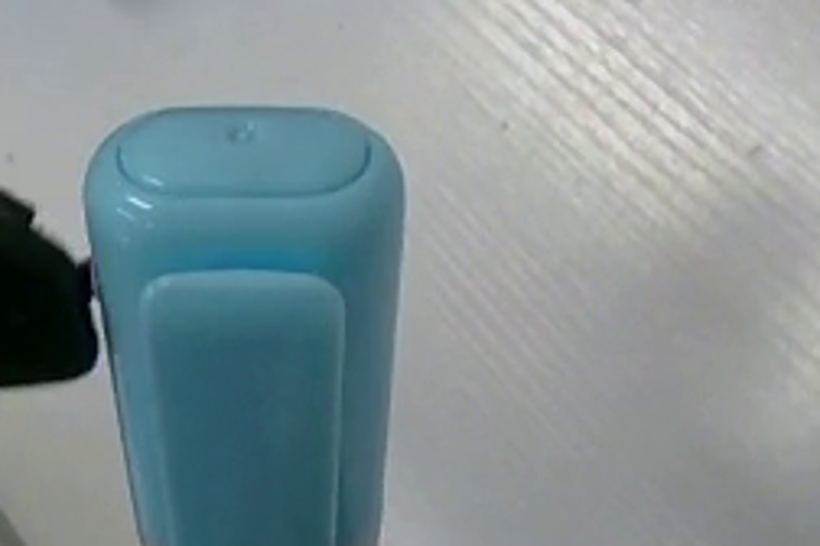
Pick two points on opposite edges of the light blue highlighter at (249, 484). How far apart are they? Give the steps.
Actual size ≈ 2.2 cm
Endpoints: (131, 484), (382, 484)
Size in the image = 382 − 131 = 251 px
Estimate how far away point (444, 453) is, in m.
0.372
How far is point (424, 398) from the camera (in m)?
0.375
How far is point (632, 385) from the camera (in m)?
0.346
